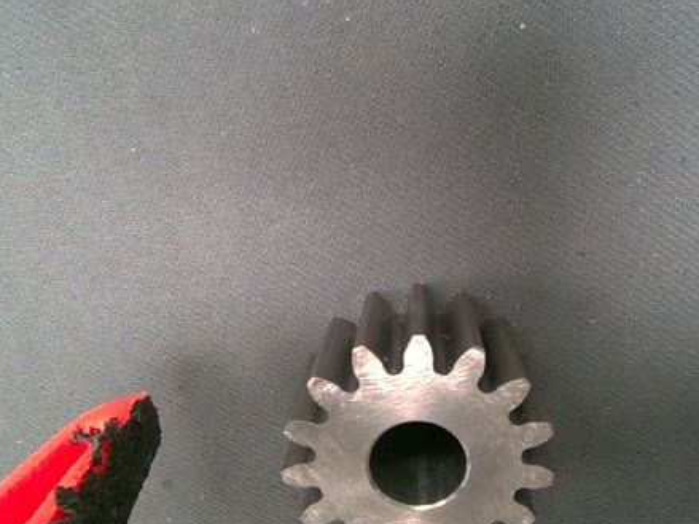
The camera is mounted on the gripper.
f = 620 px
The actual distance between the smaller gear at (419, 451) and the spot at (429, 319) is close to 2.3cm.
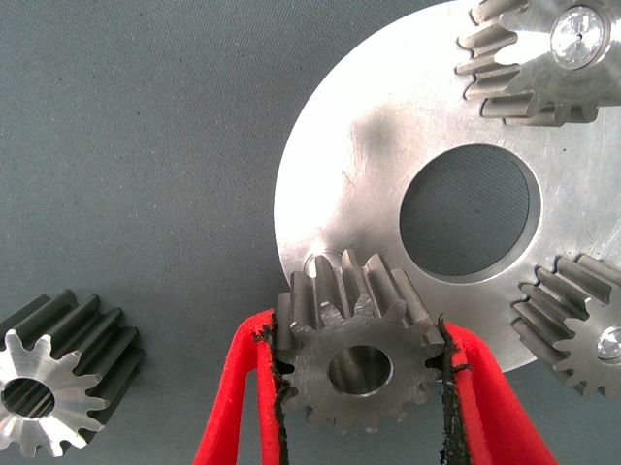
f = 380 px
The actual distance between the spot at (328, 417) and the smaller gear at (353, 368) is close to 1.3cm.
